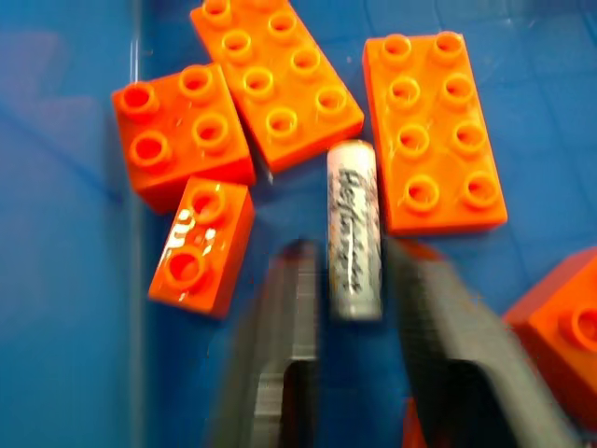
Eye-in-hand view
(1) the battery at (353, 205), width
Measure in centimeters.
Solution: Around 1.3 cm
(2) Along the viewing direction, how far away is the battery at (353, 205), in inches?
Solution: Around 3.9 in
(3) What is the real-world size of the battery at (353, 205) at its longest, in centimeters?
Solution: Around 5.0 cm
